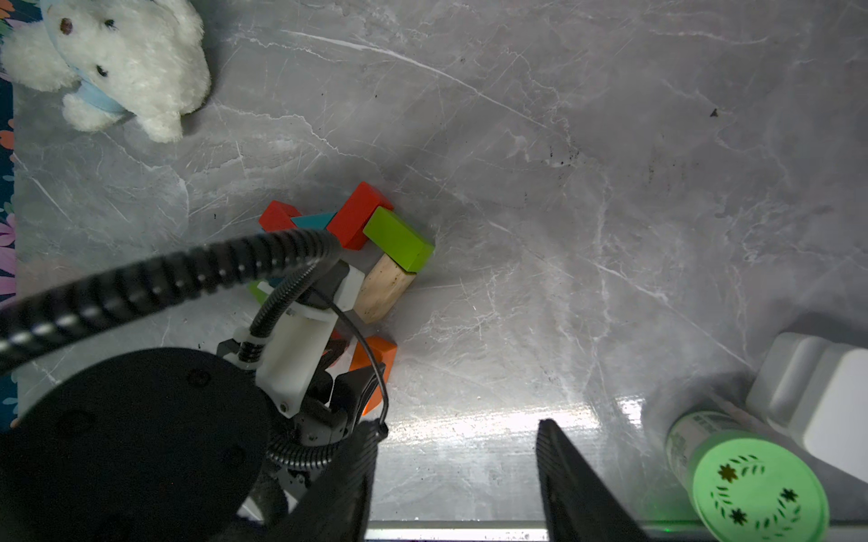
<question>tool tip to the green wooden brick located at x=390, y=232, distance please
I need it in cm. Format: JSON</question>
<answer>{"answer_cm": 21.2}</answer>
